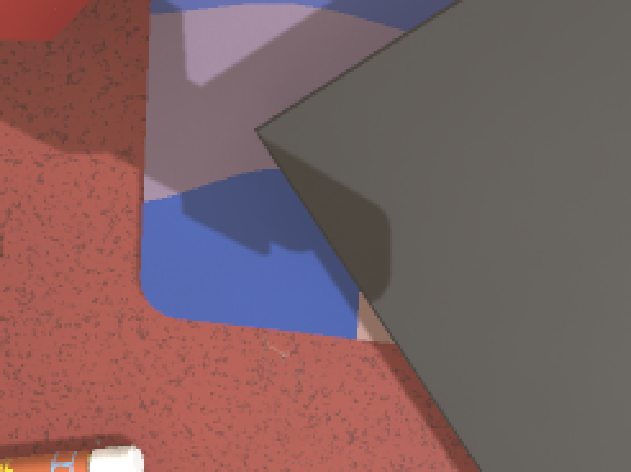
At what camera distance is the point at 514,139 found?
0.593 feet

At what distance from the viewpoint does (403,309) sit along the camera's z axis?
19.1 centimetres

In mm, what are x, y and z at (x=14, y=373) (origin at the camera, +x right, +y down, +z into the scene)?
(-76, 35, 228)

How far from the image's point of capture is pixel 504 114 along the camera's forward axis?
0.180 metres

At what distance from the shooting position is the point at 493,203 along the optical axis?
0.184 meters

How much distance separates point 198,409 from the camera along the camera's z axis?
0.226 metres

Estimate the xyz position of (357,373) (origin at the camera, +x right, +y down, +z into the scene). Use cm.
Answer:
(1.1, 3.5, 21.9)

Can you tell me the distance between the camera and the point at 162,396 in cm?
22.6

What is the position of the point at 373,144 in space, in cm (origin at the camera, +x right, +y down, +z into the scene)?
(1.2, -1.9, 18.4)

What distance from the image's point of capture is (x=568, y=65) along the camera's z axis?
0.176 meters

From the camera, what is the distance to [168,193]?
21.2 cm

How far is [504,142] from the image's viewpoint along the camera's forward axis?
181 mm
